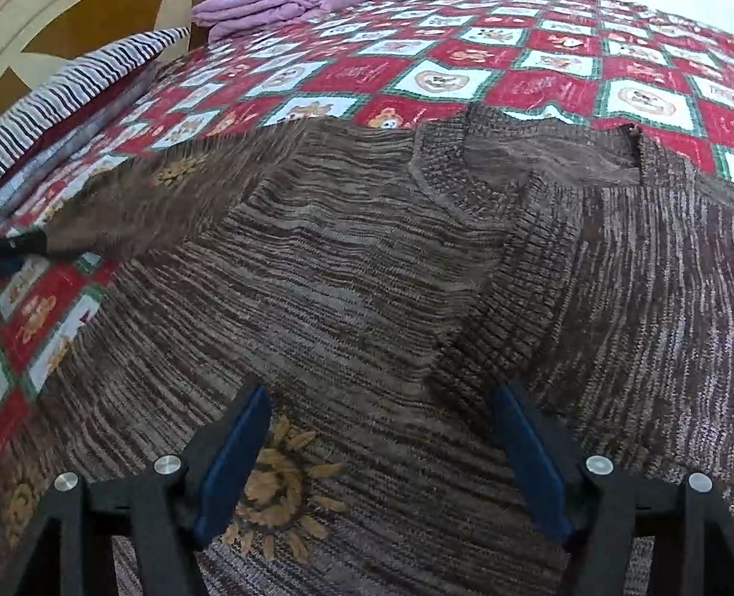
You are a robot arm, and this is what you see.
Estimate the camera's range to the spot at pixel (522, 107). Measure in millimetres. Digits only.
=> 243
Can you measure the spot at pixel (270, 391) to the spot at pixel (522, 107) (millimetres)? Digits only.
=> 256
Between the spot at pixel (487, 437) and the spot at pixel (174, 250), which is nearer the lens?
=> spot at pixel (487, 437)
